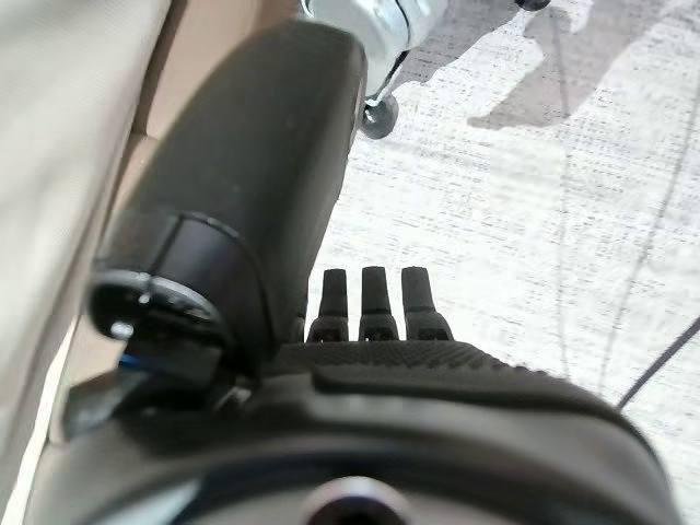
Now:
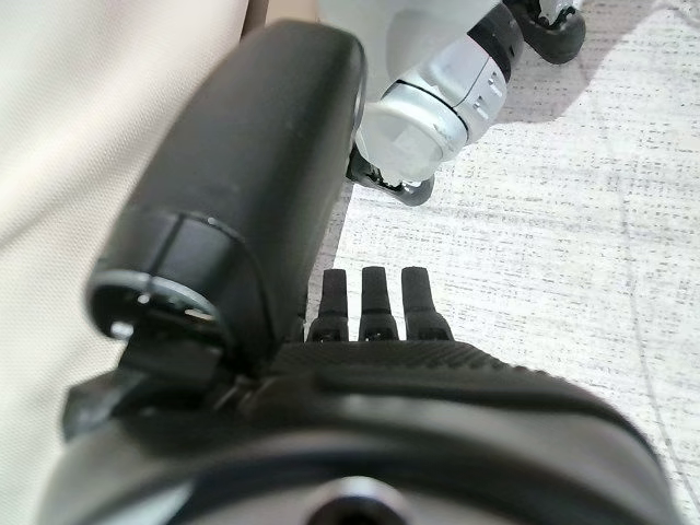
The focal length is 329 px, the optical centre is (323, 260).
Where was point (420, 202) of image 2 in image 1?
[382, 136]
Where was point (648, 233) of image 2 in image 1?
[582, 188]
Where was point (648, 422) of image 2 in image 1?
[553, 360]
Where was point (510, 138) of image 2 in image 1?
[474, 80]
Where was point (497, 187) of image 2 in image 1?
[455, 129]
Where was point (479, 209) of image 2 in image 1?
[436, 149]
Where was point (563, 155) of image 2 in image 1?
[520, 104]
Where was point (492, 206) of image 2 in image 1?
[448, 147]
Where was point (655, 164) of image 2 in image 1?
[601, 123]
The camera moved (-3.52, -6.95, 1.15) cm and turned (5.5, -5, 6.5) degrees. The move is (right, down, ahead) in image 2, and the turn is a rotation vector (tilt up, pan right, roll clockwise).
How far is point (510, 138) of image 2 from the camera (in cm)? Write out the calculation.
In image 1: (474, 80)
Lens distortion: small
With the camera's turn undone = (474, 80) rotated by (-5.5, 5, -6.5) degrees = (482, 96)
Disparity in y = 96 - 138 = -42 px
Pixels from centre = 96 - 260 = -164 px
Depth = (focal length * move down - pixels from centre * move ahead) / disparity = (329 * (-6.95) - (-164) * 1.15) / (-42) = (-2286.55 - (-188.6)) / (-42) = -2097.95 / (-42) = 50.0 cm
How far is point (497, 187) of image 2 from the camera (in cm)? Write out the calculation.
In image 1: (455, 129)
Lens distortion: small
With the camera's turn undone = (455, 129) rotated by (-5.5, 5, -6.5) degrees = (470, 145)
Disparity in y = 145 - 187 = -42 px
Pixels from centre = 145 - 260 = -115 px
Depth = (focal length * move down - pixels from centre * move ahead) / disparity = (329 * (-6.95) - (-115) * 1.15) / (-42) = (-2286.55 - (-132.25)) / (-42) = -2154.3 / (-42) = 51.3 cm
